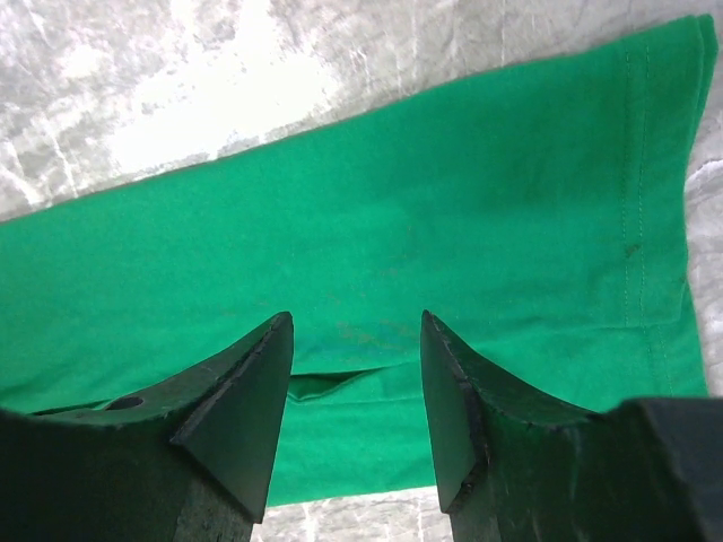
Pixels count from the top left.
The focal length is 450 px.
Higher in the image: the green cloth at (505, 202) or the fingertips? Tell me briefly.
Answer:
In the image, the green cloth at (505, 202) appears higher than the fingertips.
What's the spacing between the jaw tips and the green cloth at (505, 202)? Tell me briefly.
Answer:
Distance from the fingertips to the green cloth: 86 mm.
